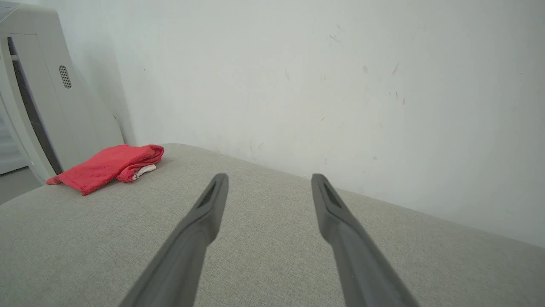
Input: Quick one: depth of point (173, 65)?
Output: 78.0 centimeters
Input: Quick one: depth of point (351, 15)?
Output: 46.4 centimeters
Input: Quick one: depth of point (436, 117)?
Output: 45.7 centimeters
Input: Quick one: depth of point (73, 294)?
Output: 23.7 centimeters
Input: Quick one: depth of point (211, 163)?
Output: 54.6 centimeters
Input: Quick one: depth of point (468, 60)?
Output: 39.8 centimeters
